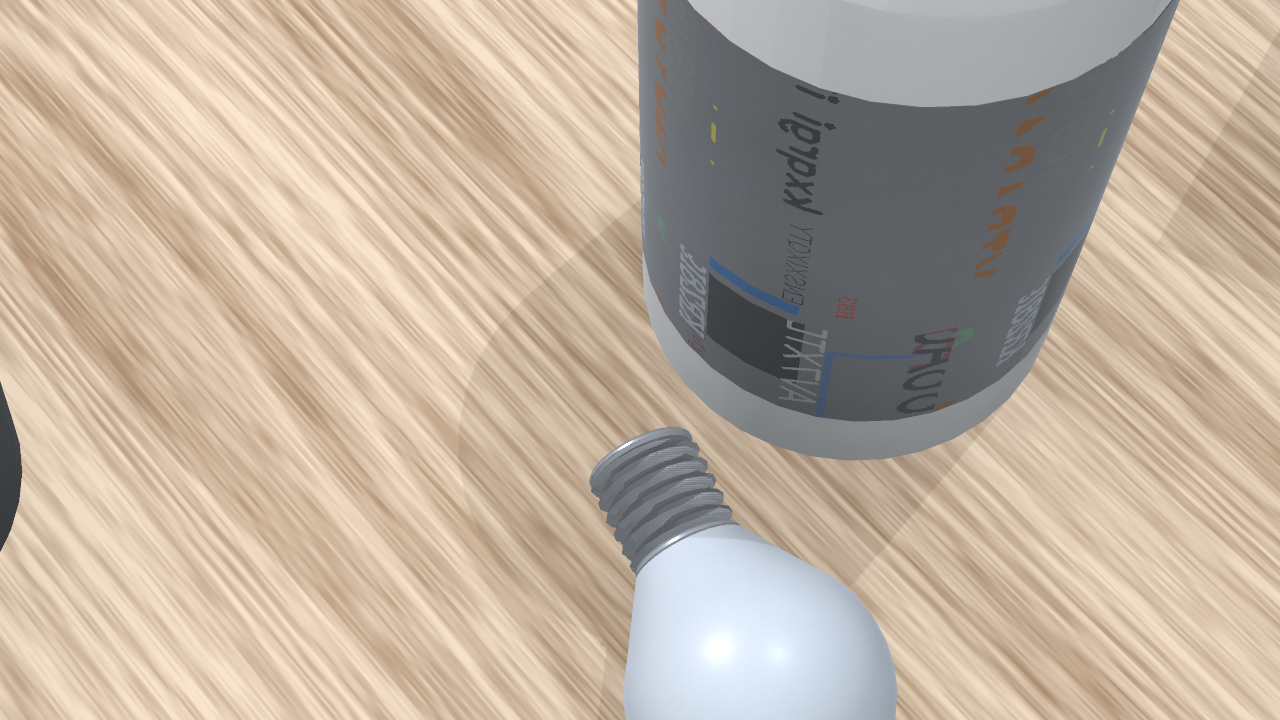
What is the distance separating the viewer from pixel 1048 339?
1.034ft

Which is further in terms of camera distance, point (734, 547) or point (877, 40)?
point (734, 547)

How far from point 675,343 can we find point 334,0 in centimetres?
9.3

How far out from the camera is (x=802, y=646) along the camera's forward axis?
10.06 inches

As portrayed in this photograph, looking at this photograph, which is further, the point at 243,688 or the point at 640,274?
the point at 640,274

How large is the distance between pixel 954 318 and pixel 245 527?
0.372 feet

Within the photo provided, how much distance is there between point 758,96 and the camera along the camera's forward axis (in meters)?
0.226

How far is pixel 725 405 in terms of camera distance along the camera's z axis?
12.01 inches

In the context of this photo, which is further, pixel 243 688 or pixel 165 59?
pixel 165 59

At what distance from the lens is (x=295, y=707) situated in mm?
290

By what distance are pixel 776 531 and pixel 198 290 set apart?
0.101 meters

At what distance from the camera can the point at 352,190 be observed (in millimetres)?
328

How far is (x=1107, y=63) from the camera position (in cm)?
22.0

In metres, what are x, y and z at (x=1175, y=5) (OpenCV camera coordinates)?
(0.062, -0.041, 0.229)

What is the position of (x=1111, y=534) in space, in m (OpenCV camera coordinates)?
(0.072, 0.026, 0.301)

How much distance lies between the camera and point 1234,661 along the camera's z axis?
292mm

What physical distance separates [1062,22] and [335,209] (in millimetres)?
153
